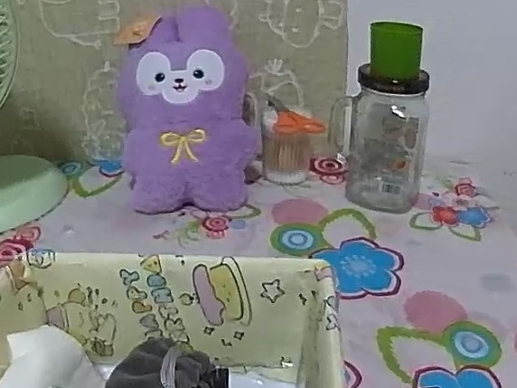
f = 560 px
[request] Suppose the image is rotated 180 degrees. Which of the yellow cartoon pouch at pixel (266, 318) or the purple plush rabbit at pixel (190, 143) would end up nearer the top edge?
[reply] the yellow cartoon pouch
[request] If a point cloud filter discards everything beyond a cutoff distance, which of the purple plush rabbit at pixel (190, 143) or the yellow cartoon pouch at pixel (266, 318) could survive while the other is cut?
[reply] the yellow cartoon pouch
[request] If the lens is focused on the yellow cartoon pouch at pixel (266, 318), should I tell the photographer to turn the focus farther or nearer to sharpen the purple plush rabbit at pixel (190, 143)?
[reply] farther
